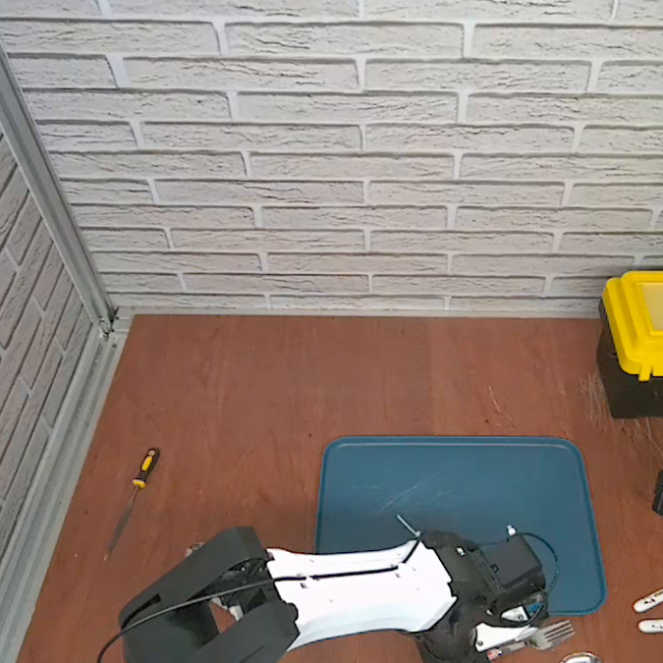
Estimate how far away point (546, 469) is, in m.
1.055
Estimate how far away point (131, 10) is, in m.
0.872
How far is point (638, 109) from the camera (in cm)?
97.8
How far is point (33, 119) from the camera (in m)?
0.982
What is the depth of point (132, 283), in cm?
122.1
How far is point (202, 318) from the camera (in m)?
1.237
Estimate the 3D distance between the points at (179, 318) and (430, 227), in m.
0.464
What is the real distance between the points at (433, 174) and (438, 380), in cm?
31.9
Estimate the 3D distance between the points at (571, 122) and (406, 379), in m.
0.452
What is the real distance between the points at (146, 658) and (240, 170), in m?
0.764
